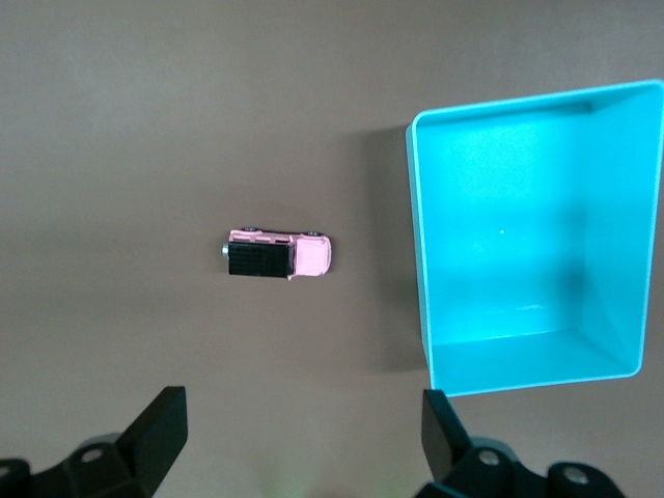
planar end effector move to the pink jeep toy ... Left by 7.8 centimeters, then up by 2.4 centimeters.
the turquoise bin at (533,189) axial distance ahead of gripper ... 33.0 centimeters.
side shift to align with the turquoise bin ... Right by 25.4 centimeters.
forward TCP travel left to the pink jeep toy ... 30.0 centimeters.
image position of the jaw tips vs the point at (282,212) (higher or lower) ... Lower.
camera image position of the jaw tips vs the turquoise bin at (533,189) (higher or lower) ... Lower.
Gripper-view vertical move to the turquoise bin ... Up.
